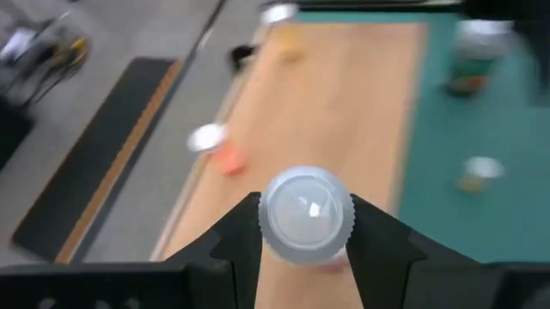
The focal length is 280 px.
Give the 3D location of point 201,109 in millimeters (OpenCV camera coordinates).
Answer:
(-469, -294, 1717)

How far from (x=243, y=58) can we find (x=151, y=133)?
4.568 feet

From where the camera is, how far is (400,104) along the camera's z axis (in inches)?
11.06

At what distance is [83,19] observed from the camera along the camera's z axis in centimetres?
273.9

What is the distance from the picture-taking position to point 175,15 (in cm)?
232.3

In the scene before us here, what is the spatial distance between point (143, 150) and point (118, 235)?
0.509 meters

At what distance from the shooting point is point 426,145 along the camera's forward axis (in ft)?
1.321

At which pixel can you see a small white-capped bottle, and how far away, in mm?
(305, 215), 86 mm

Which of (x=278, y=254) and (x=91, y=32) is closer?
(x=278, y=254)

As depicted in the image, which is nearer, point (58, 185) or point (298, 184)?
point (298, 184)

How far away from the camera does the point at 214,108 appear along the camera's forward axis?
5.557ft

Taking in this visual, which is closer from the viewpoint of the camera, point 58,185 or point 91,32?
point 58,185

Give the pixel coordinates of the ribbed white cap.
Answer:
(284,225)

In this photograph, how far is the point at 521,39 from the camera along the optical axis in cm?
20.0

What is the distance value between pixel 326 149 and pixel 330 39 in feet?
0.516

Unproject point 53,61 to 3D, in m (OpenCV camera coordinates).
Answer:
(-2.038, -0.872, 2.504)

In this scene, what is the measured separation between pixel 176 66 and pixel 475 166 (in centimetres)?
203.1

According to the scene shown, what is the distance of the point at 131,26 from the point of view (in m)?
2.439

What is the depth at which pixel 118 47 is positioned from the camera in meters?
2.331
